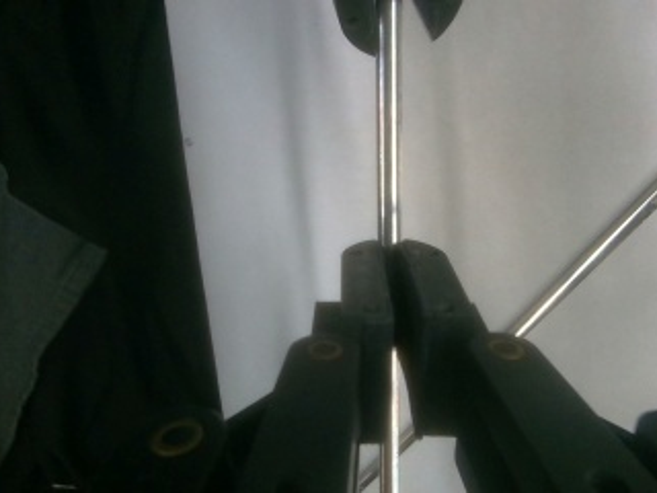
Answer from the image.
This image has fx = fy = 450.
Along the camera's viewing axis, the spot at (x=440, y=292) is 7.8 centimeters out.
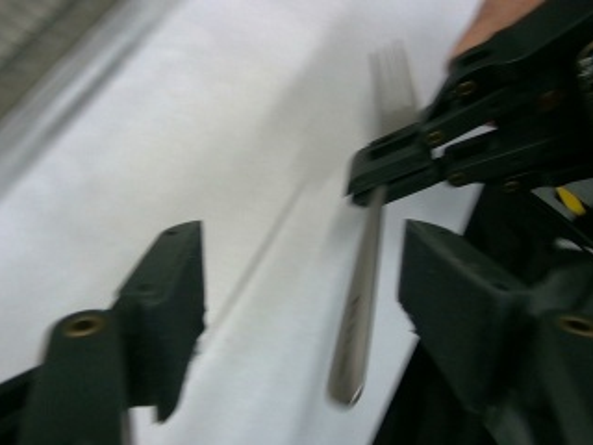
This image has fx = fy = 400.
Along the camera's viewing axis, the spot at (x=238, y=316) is 20.1 centimeters out.
